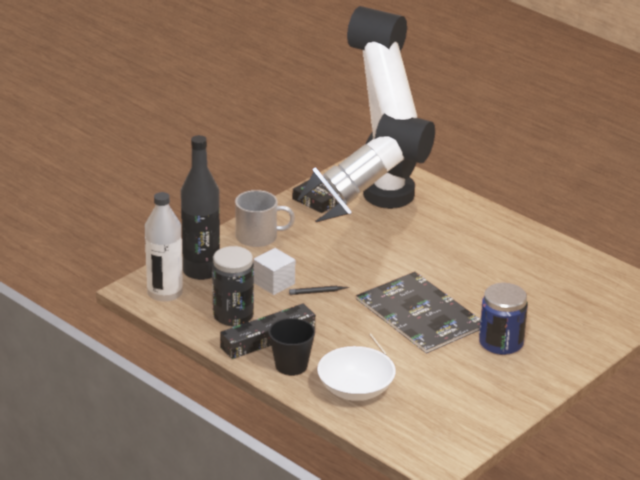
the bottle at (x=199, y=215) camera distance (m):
3.34
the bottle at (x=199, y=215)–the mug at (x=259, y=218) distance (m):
0.19
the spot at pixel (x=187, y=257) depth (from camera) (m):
3.41
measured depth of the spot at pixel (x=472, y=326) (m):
3.29
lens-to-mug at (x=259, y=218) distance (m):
3.50
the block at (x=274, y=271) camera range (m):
3.36
